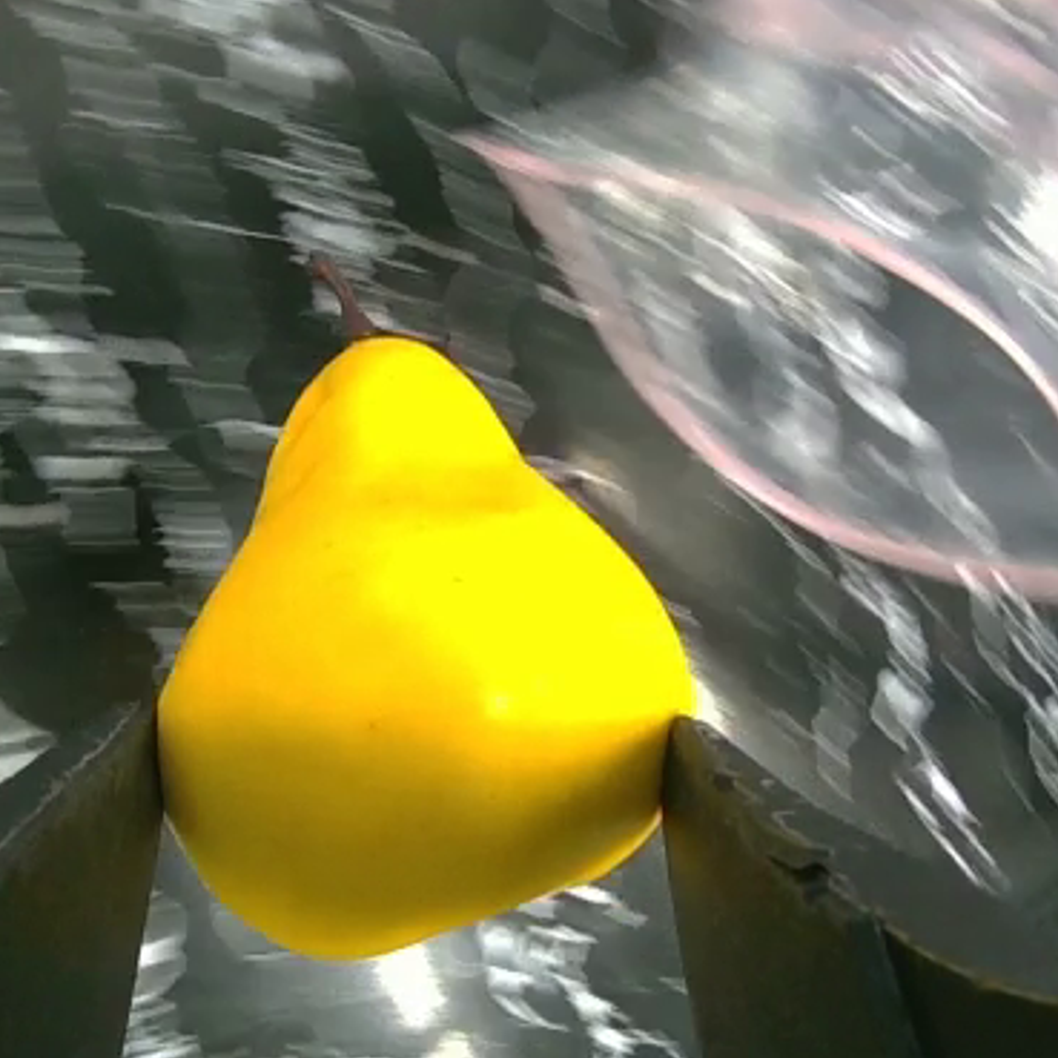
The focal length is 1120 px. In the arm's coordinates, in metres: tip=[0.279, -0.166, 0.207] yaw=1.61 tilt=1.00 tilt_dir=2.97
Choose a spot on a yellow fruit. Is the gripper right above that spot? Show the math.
Yellow fruit: pixel (431, 683)
Spot straight below the gripper: (417, 737)
Error right in the image ≈ -0.005 m
Error up in the image ≈ 0.006 m
Image right, in the arm's axes = (cos(yaw), sin(yaw)) = (cos(1.61), sin(1.61)) = (-0.039, 0.999)
Image up, in the arm's axes = (-sin(yaw), cos(yaw)) = (-0.999, -0.039)
Move = error right · image right + error up · image up = -0.005 · (-0.039, 0.999) + 0.006 · (-0.999, -0.039) = (-0.006, -0.005) m
Target = tip + move = (0.279, -0.166) + (-0.006, -0.005) = (0.273, -0.171) m
Distance to move = √((-0.006)² + (-0.005)²) = 0.008 m
Lined up (within 0.02 m)? 0.008 < 0.02, so yes
